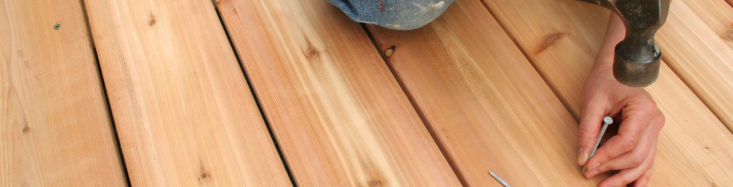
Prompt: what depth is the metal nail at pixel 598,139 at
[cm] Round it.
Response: 55

